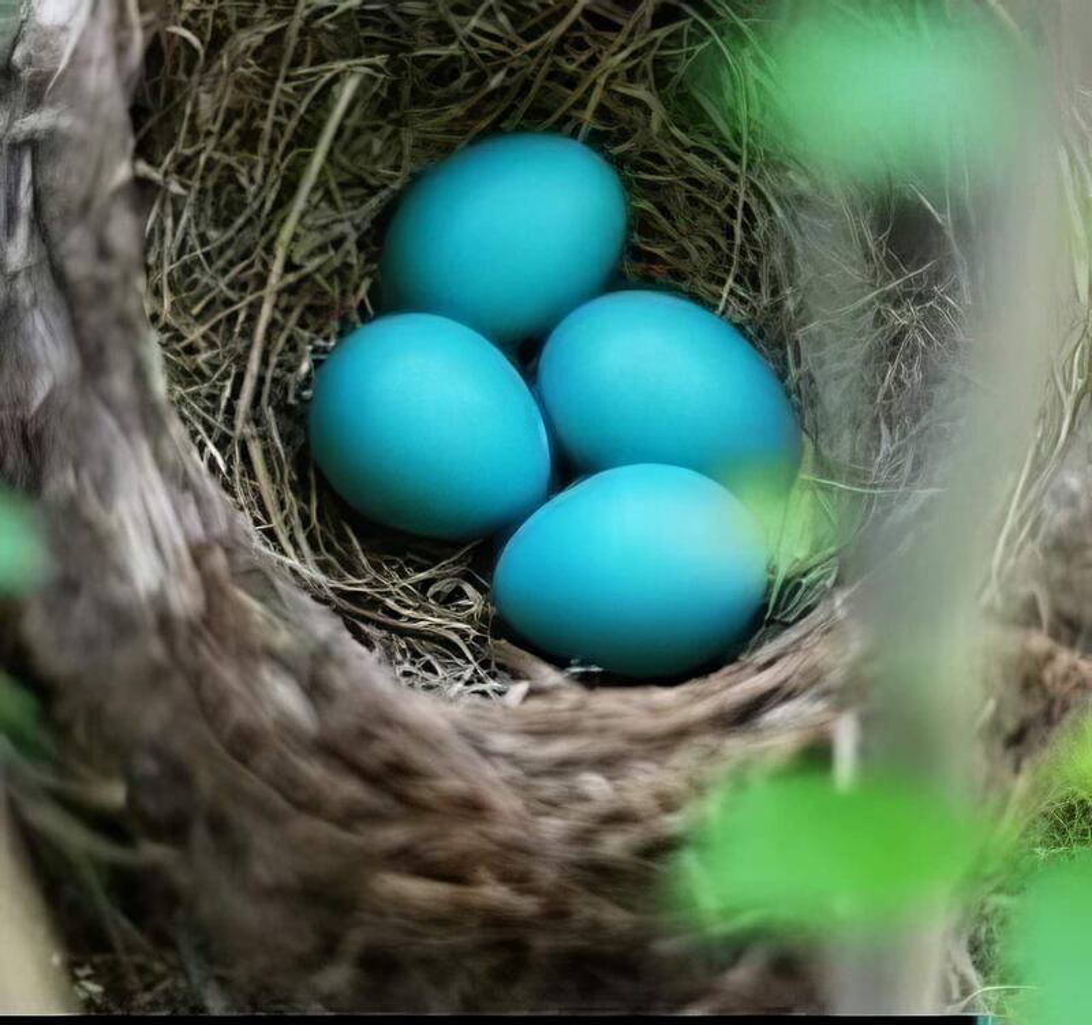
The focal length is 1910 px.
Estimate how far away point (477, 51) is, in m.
0.220
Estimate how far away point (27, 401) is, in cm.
16.1
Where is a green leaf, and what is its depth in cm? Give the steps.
Location: (822, 853)
Opposite edges: (677, 867), (986, 837)
Apparent size = sqrt((986 - 677)^2 + (867 - 837)^2) = 310 px
Actual size ≈ 2.5 cm
Depth = focal length * actual size / apparent size = 1910 * 2.5 / 310 = 15.4 cm
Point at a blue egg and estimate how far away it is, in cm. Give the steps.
Location: (635, 571)
Opposite edges: (493, 584), (763, 560)
Apparent size = sqrt((763 - 493)^2 + (584 - 560)^2) = 271 px
Actual size ≈ 2.8 cm
Depth = focal length * actual size / apparent size = 1910 * 2.8 / 271 = 19.7 cm
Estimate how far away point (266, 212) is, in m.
0.219
